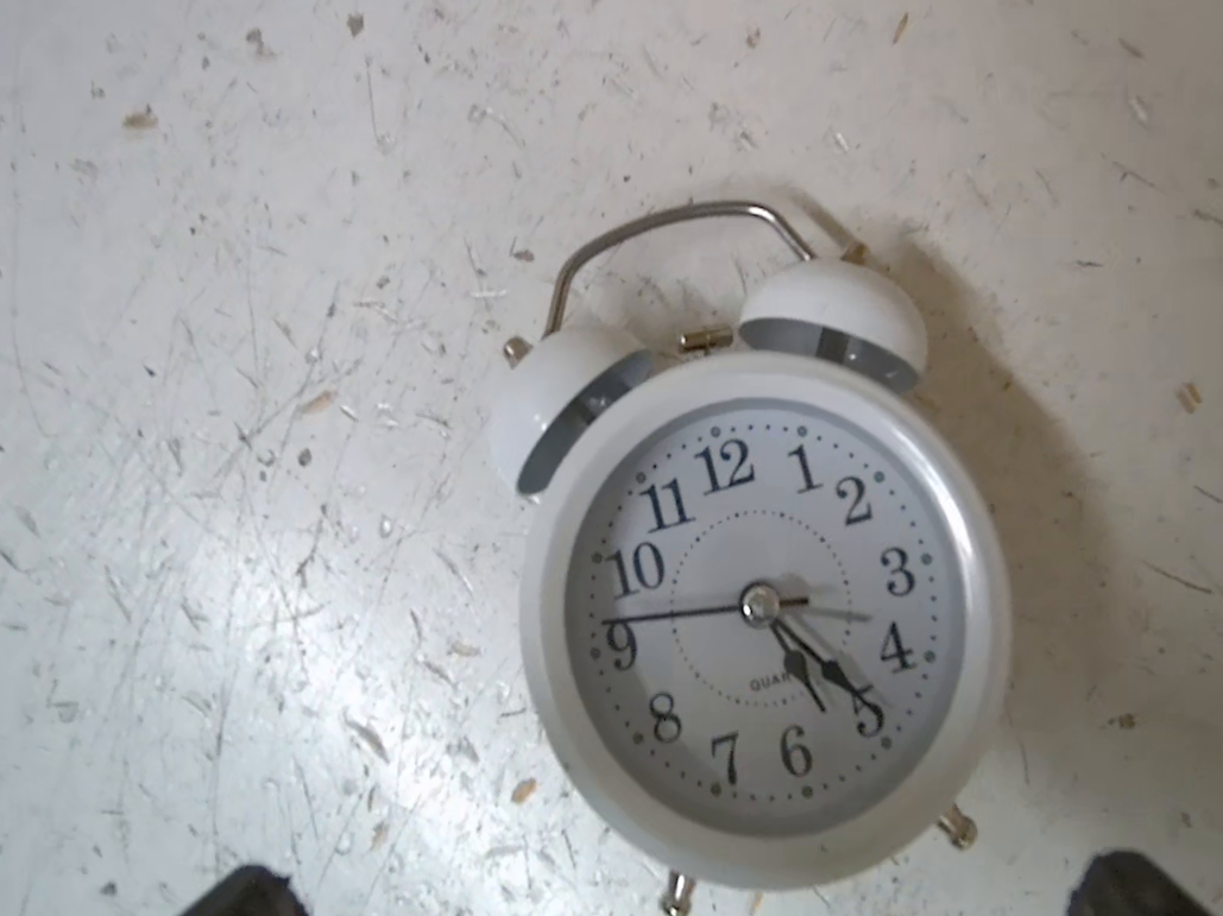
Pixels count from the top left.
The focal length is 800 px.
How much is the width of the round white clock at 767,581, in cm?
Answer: ~7.9 centimeters.
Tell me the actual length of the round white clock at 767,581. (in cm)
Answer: ~12.9 centimeters.
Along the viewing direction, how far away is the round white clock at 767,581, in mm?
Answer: ~138 millimeters.
